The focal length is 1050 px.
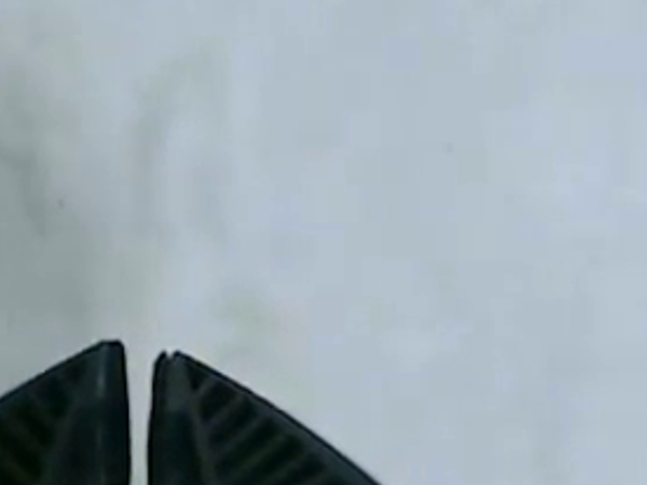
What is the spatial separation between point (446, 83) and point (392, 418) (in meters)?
0.046

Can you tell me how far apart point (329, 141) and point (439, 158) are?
14 mm

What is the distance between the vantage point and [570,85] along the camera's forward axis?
139 millimetres

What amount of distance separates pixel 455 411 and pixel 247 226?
0.038 m

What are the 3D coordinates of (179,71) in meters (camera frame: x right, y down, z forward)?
(-0.018, -0.022, 0.135)

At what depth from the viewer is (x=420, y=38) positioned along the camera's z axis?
0.136 meters

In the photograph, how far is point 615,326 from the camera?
146 millimetres

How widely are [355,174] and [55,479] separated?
5.7 cm

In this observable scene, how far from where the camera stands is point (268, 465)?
0.350 ft

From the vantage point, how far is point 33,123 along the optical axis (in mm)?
135

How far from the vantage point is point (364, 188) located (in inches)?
5.51

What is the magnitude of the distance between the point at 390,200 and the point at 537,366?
0.099 ft

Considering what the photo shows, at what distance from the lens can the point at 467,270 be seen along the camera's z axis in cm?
14.3

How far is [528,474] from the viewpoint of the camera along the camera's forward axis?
150 mm

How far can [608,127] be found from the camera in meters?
0.141

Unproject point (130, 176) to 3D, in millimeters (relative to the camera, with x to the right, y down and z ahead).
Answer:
(-25, -9, 137)

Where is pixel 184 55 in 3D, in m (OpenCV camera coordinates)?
(-0.018, -0.024, 0.135)

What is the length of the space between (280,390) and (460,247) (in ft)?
0.101
